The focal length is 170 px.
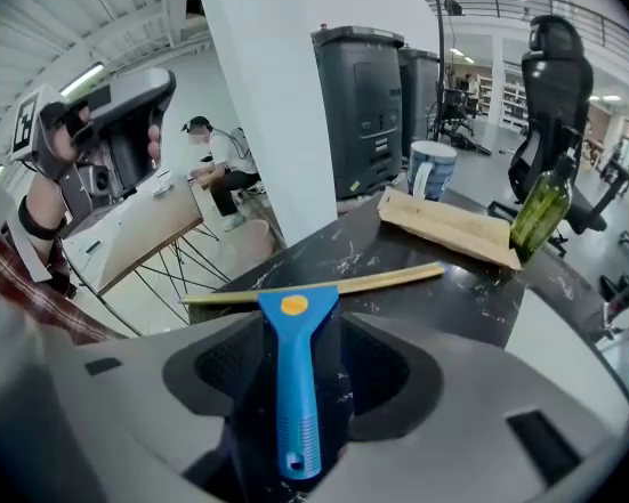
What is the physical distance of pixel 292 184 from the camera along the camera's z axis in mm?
583

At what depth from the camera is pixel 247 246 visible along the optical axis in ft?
4.937

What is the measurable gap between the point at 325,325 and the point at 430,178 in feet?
0.840

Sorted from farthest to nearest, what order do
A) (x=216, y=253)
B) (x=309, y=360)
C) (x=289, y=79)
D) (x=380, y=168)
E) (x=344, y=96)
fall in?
(x=216, y=253) > (x=380, y=168) > (x=344, y=96) > (x=289, y=79) > (x=309, y=360)

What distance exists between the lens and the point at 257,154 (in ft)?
1.796

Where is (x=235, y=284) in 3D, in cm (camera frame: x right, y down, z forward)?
(-10.8, 4.8, 22.5)

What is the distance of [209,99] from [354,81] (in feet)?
12.219

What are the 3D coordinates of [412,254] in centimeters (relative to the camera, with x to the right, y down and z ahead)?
(13.0, 0.6, 21.5)

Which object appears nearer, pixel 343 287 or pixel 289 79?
pixel 343 287

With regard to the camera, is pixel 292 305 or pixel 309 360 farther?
pixel 292 305

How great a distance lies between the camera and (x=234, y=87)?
36.0cm

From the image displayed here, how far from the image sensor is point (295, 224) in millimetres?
709

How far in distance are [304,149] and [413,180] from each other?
410mm

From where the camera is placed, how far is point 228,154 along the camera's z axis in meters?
1.413

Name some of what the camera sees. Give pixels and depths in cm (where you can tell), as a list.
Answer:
- squeegee [297,391]
- blade [389,281]: 19.4 cm

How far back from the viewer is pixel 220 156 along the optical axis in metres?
1.380

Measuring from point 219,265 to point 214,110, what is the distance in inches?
137.58

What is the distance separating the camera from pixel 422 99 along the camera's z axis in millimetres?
954
